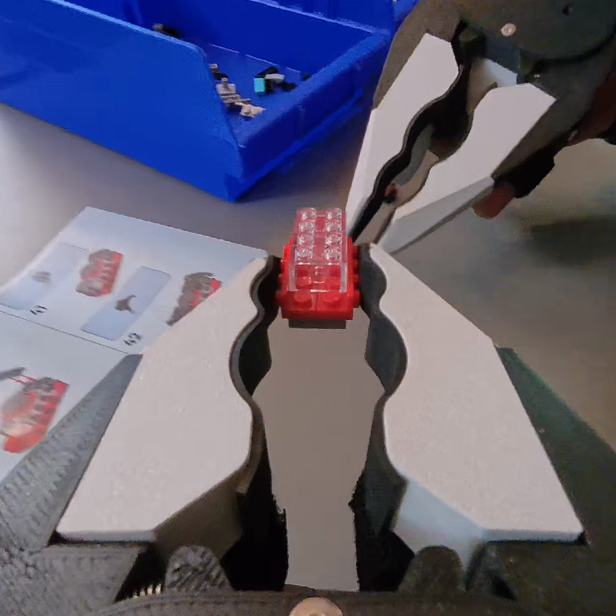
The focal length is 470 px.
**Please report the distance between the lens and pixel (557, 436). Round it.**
0.08 metres from the camera.

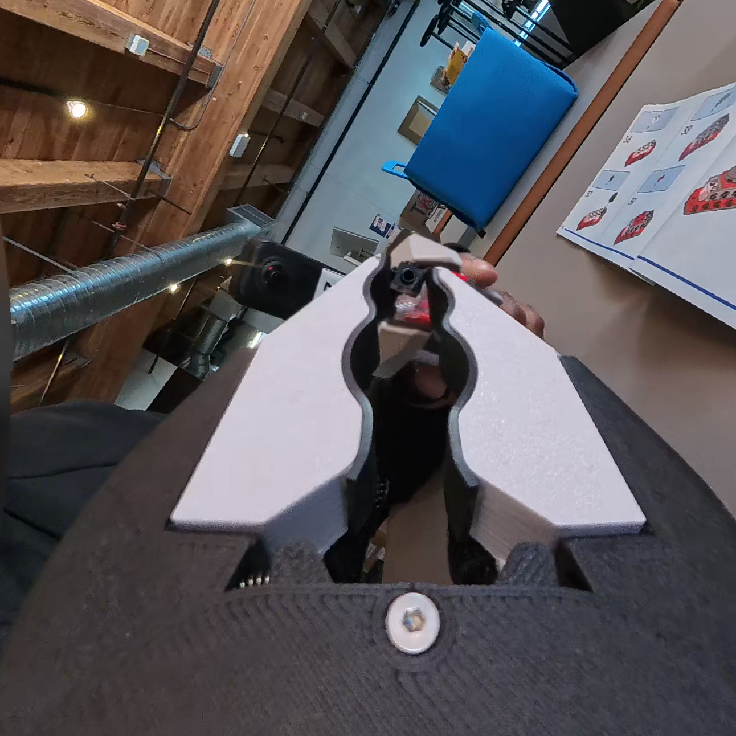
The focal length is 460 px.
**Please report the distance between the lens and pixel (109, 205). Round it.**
4.35 metres from the camera.

